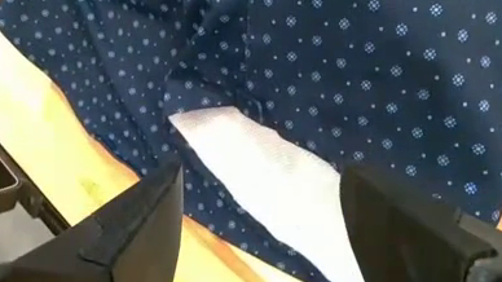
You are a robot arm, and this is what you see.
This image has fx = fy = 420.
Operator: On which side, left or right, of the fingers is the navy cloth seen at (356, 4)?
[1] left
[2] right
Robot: 2
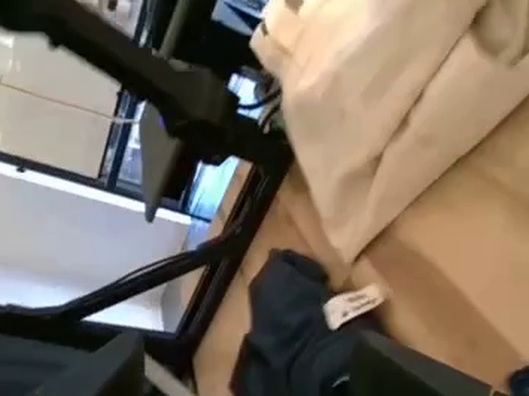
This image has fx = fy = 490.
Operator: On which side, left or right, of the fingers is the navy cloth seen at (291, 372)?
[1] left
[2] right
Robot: 2
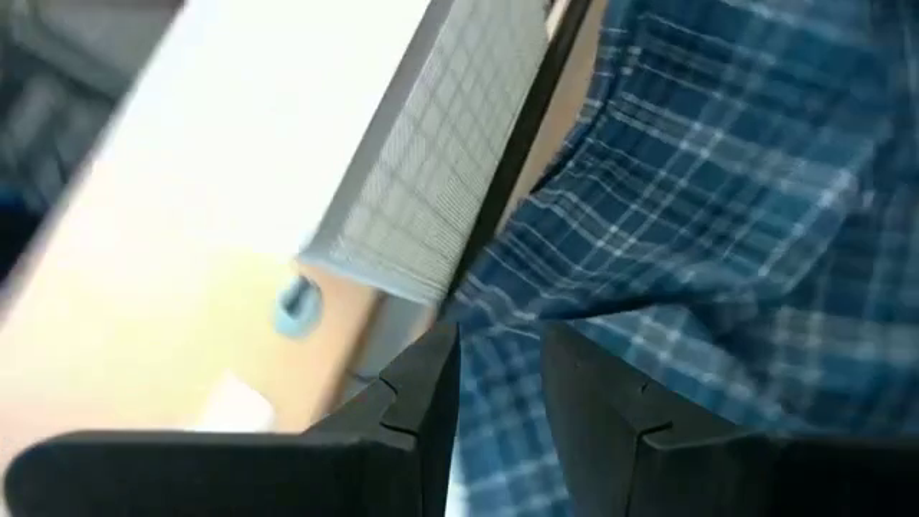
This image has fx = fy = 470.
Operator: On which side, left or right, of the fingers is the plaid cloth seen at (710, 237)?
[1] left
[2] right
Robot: 2
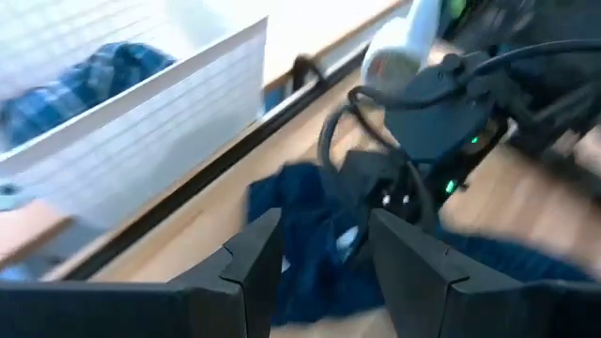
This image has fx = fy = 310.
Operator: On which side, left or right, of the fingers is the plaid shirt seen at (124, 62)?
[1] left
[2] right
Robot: 1
